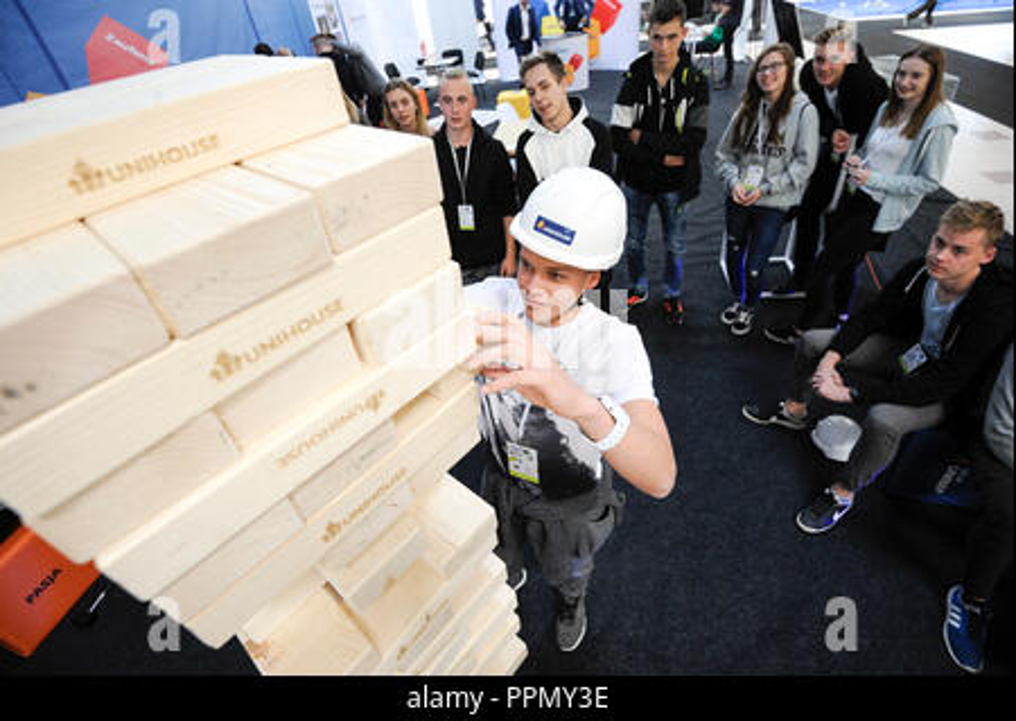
Measure the width of the white hard hat seen at (574,220) from the image. Report lengths in m. Reply in plain English.

It's about 0.21 meters across.

Would the blue sneaker seen at (965,631) go between two walls 0.2 meters apart?

Yes.

Could you tell me whether the black sneaker seen at (773,417) would fit into a gap 0.2 meters wide?

Yes.

nearer the camera? the black sneaker seen at (773,417) or the white hard hat seen at (574,220)
Reply in plain English.

The nearer one is the white hard hat.

quick check: the pale wood plank seen at (276,464) or the name badge on lanyard seen at (461,190) closer to cam? Reply in plain English.

The closer one is the pale wood plank.

Tell me the distance between the camera and the blue sneaker seen at (965,631). Report lengths in m. Reply in plain English.

Its depth is about 1.45 meters.

